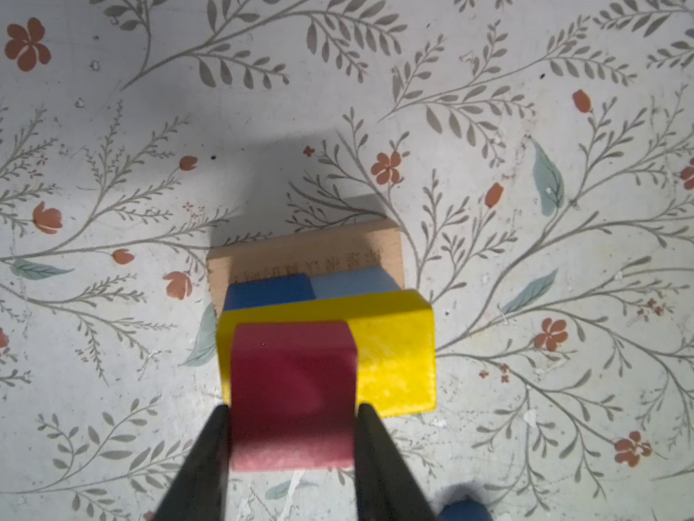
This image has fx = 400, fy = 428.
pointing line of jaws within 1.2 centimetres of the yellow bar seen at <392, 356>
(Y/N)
N.
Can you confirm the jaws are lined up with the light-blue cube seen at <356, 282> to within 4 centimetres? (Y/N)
Y.
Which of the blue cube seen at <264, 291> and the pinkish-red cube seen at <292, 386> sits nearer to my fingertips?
The pinkish-red cube.
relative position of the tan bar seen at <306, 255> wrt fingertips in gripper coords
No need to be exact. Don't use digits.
One centimetre right / zero centimetres up / seven centimetres forward.
